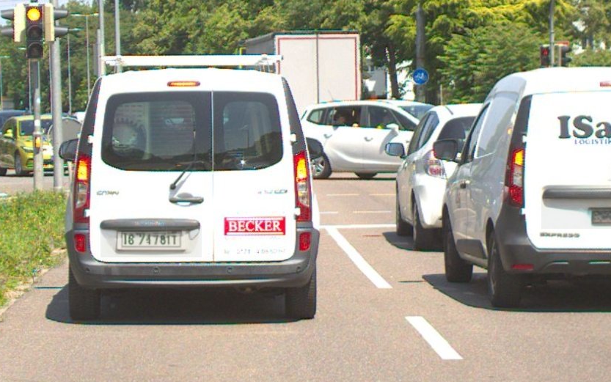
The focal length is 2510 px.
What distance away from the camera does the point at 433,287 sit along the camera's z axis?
2087 cm

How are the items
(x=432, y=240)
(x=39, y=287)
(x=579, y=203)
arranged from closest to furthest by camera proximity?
(x=579, y=203) → (x=39, y=287) → (x=432, y=240)

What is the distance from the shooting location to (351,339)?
1623cm

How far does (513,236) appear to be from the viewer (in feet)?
61.9

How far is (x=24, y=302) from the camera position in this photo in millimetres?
18712

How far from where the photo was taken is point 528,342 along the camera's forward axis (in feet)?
52.6

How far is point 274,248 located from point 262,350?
5.75 ft

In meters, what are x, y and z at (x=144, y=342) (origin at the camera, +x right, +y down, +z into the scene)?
(-1.03, 0.96, 16.11)

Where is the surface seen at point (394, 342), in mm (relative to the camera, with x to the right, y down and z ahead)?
(569, 958, 16096)

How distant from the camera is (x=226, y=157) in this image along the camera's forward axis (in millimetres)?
17189

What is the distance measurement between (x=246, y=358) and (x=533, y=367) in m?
1.78

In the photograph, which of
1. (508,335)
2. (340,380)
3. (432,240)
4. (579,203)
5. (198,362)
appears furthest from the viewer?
(432,240)

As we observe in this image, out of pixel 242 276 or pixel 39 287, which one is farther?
pixel 39 287

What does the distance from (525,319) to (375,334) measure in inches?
67.2

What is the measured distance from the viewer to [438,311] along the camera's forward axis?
1848 cm

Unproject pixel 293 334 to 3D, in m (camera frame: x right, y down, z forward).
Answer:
(-0.08, 0.94, 16.59)

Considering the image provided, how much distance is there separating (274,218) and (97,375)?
3266mm

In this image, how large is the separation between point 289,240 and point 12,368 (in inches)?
123

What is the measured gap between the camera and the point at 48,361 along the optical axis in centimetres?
1497

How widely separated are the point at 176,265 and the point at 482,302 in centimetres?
314

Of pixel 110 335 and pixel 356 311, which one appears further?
pixel 356 311

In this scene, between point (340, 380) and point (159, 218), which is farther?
point (159, 218)

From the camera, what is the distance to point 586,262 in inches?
712
